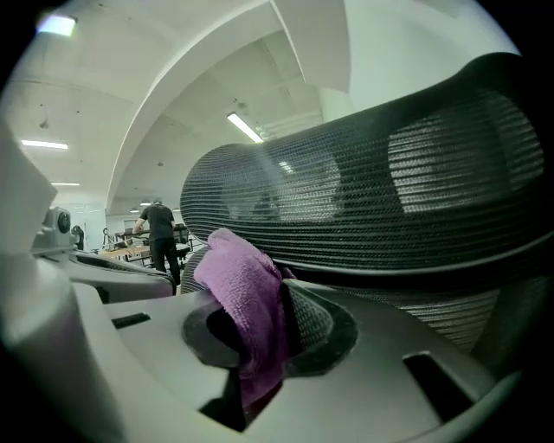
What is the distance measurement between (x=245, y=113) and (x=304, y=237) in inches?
123.60

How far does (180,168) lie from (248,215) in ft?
16.652

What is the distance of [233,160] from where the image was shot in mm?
127

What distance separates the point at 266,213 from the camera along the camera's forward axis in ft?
0.338

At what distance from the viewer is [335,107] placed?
91.4 centimetres

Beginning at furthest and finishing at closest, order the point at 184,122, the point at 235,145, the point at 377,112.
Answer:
the point at 184,122 → the point at 235,145 → the point at 377,112

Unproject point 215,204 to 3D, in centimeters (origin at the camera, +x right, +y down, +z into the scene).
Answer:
(-6.1, -1.4, 12.5)

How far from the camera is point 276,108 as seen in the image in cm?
220.8

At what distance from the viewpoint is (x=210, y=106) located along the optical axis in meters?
1.927

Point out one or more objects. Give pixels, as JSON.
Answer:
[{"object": "mesh", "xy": [390, 200]}, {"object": "cloth", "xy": [242, 278]}]

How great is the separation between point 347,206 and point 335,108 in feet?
4.569

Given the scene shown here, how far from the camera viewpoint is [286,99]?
195.5cm

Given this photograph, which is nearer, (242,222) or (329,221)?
(329,221)

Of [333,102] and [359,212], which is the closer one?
[359,212]

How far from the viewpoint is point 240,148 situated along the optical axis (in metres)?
0.133

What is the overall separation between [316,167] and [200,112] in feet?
10.579

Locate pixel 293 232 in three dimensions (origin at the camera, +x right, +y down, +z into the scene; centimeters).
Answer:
(1.3, 1.0, 9.2)

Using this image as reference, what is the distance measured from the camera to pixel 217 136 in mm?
2866
